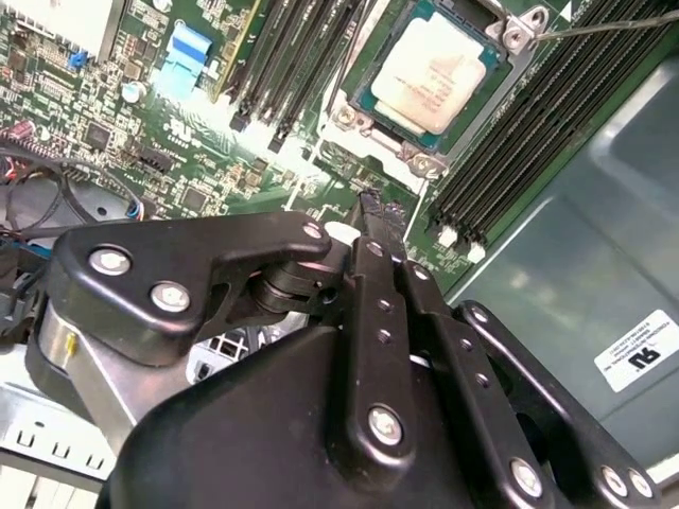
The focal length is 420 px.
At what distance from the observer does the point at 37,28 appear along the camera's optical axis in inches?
7.48

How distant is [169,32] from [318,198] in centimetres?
10.9

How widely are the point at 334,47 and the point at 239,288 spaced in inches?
5.59

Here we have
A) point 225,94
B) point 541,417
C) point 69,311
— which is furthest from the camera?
point 225,94

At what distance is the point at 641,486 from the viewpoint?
0.083 m

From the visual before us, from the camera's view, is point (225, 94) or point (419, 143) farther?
point (419, 143)

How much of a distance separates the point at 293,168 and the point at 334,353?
16.2 cm

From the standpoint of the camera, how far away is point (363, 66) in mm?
199

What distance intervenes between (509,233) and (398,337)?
0.593ft

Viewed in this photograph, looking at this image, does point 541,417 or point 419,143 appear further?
point 419,143

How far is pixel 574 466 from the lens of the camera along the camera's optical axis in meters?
0.085

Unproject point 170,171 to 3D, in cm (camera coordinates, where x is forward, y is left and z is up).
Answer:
(23.1, 9.2, 4.5)

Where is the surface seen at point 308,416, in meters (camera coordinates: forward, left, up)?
(0.066, 0.005, -0.026)

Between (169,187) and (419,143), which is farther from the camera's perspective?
(169,187)

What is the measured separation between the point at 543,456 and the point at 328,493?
0.063 metres

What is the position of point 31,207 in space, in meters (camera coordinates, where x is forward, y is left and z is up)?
(0.239, 0.176, 0.026)

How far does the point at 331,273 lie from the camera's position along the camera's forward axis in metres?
0.112

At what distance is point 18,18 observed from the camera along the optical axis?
0.617 ft

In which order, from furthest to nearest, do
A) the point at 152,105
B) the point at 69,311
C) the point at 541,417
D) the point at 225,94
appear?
the point at 152,105 > the point at 225,94 > the point at 541,417 > the point at 69,311

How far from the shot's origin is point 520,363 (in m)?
0.106

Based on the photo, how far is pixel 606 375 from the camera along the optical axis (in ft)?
0.501

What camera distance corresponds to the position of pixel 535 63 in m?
0.197

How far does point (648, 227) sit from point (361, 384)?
0.157 m
